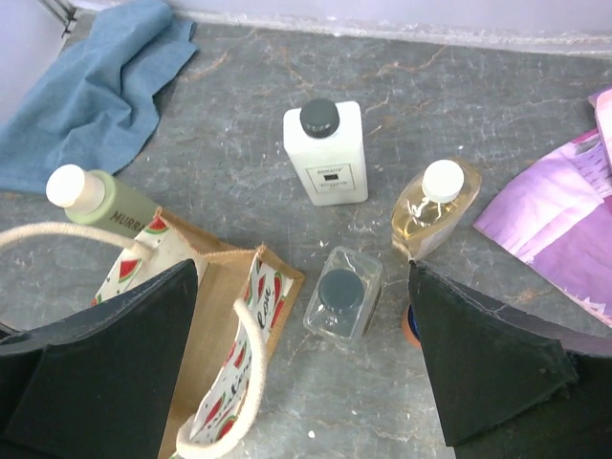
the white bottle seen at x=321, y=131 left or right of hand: right
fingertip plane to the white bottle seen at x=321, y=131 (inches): 7.9
